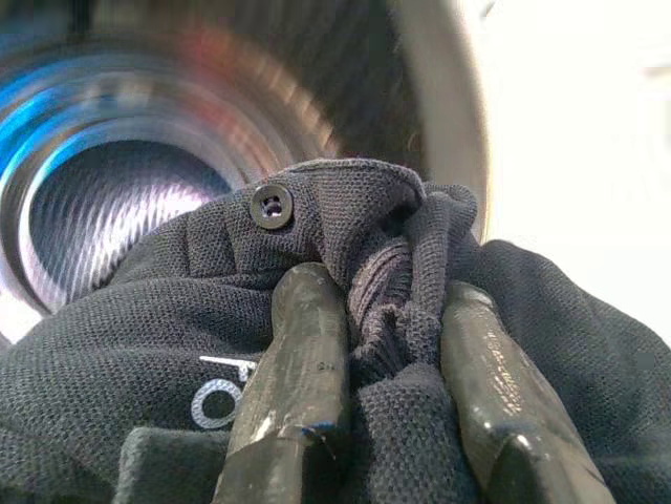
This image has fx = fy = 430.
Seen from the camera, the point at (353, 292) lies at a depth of 81 mm.
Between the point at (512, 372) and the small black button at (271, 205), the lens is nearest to the point at (512, 372).
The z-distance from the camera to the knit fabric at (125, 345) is 82 mm.
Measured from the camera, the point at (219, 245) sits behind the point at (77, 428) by 32 mm.
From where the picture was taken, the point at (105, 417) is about 71 mm away.
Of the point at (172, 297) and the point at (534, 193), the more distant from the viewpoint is the point at (534, 193).
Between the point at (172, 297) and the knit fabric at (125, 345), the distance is 13 mm.
